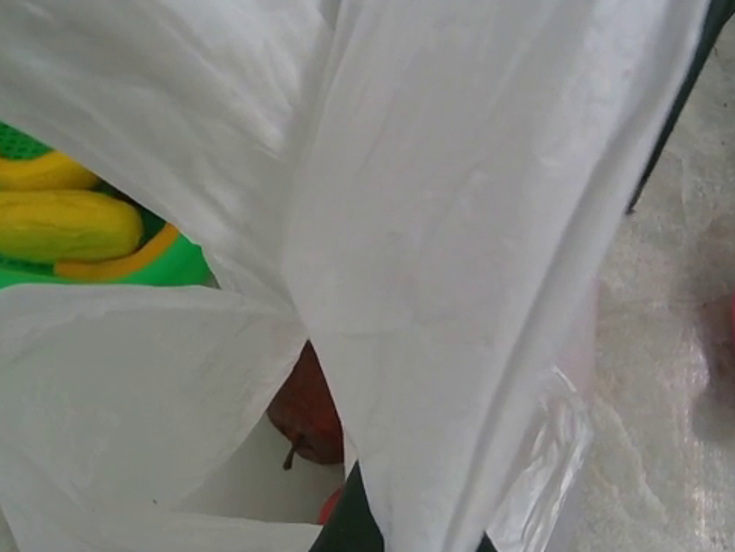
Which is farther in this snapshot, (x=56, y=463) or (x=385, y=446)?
(x=56, y=463)

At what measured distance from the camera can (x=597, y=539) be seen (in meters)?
0.326

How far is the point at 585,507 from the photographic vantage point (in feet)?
1.092

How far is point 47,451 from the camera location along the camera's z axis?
274 mm

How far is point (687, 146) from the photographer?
16.21 inches

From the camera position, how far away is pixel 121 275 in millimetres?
390

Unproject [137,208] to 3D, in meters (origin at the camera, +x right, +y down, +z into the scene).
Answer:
(-0.158, -0.047, 0.414)

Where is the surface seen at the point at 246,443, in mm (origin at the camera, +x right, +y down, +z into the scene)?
(-71, 99, 358)

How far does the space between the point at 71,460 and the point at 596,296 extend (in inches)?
12.08

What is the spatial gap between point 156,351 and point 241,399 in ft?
0.143

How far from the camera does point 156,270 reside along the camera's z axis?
1.079 feet

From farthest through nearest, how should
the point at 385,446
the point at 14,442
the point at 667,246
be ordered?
the point at 667,246, the point at 14,442, the point at 385,446

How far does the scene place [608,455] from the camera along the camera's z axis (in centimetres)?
34.1

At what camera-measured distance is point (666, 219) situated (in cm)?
39.3

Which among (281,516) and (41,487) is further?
(281,516)

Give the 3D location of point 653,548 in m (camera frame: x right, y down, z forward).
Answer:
(0.156, 0.148, 0.321)

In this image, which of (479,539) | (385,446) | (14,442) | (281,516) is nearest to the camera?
(479,539)

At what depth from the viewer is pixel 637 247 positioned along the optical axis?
38.7cm

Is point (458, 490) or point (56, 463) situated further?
point (56, 463)

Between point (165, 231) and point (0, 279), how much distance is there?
98 mm

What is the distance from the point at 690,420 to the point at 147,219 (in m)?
0.371

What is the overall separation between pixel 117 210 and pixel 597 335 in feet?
1.051

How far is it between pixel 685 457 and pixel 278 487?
236 millimetres
